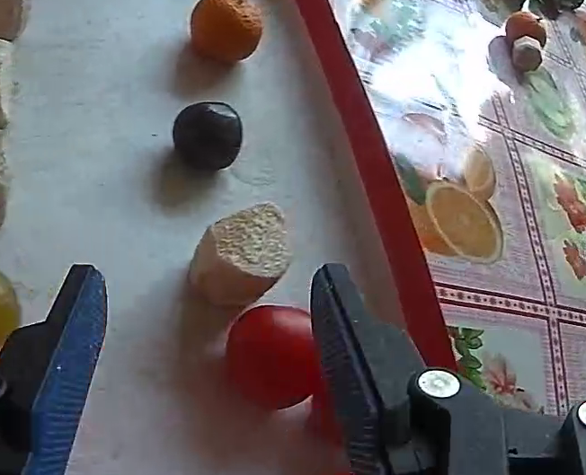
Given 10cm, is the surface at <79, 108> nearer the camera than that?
No.

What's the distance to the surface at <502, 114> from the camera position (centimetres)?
The camera is 33.4cm from the surface at <502, 114>.

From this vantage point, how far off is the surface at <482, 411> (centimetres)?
7.7cm or so.

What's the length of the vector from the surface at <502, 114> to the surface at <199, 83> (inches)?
My estimate is 8.0in.

